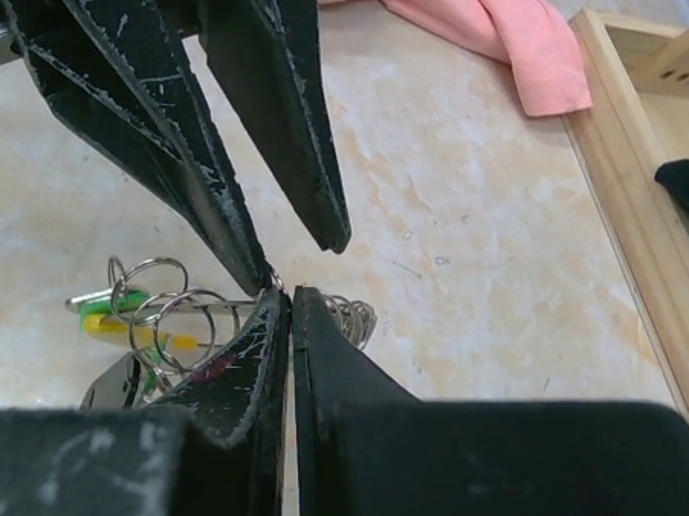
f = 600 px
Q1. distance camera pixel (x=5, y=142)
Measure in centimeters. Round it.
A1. 26

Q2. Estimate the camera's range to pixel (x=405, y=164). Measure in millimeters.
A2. 368

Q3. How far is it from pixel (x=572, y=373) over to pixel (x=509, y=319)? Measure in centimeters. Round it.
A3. 5

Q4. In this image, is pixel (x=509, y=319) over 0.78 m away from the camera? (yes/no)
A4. No

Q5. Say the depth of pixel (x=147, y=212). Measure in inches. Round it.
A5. 11

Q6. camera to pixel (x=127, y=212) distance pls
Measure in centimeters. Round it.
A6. 28

